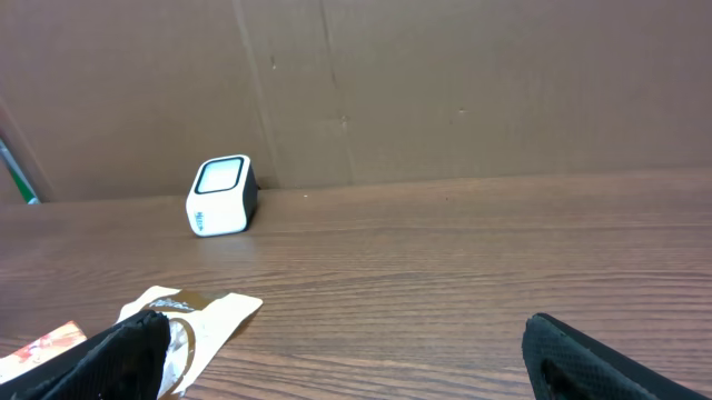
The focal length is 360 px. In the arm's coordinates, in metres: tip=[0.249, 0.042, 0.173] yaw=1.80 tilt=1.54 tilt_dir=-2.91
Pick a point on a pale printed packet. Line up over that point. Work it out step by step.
Pale printed packet: at (206, 317)
Going straight down, the gripper lands: below the picture
Offset right in the picture ≈ -0.189 m
Offset up in the picture ≈ 0.223 m
Picture right, in the arm's axes = (cos(yaw), sin(yaw)) = (cos(1.80), sin(1.80)) = (-0.227, 0.974)
Picture up, in the arm's axes = (-sin(yaw), cos(yaw)) = (-0.974, -0.227)
Move = offset right × picture right + offset up × picture up = -0.189 × (-0.227, 0.974) + 0.223 × (-0.974, -0.227) = (-0.174, -0.235) m
New position = tip + move = (0.249, 0.042) + (-0.174, -0.235) = (0.075, -0.193) m
Length of the move = √((-0.174)² + (-0.235)²) = 0.292 m
Lined up already (within 0.02 m)? 0.292 ≥ 0.02, so no
